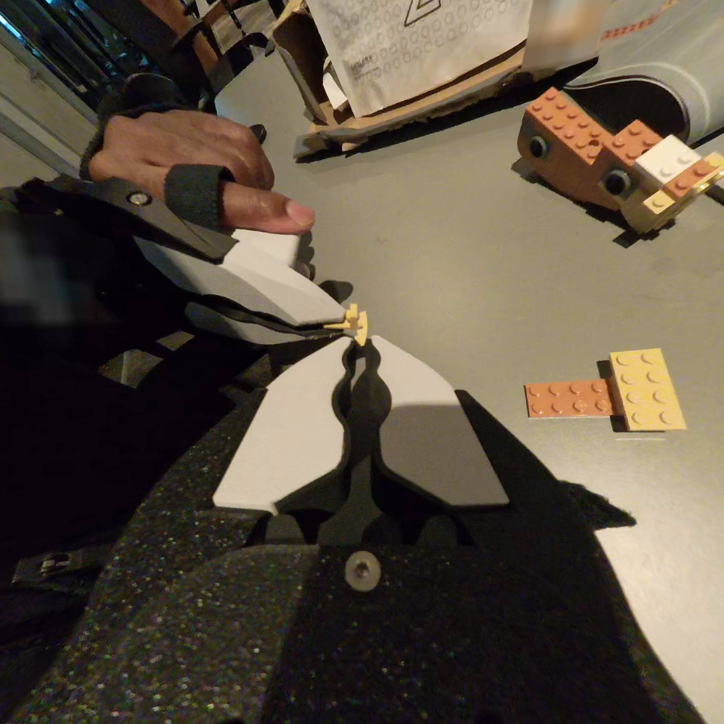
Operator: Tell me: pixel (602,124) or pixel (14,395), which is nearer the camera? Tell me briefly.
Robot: That would be pixel (14,395).
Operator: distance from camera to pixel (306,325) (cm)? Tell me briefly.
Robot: 14.4cm or so.
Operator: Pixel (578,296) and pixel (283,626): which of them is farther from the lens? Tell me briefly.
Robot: The more distant is pixel (578,296).
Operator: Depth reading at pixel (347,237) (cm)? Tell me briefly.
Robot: Approximately 24.7cm.
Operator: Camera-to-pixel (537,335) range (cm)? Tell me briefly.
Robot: 15.5cm or so.
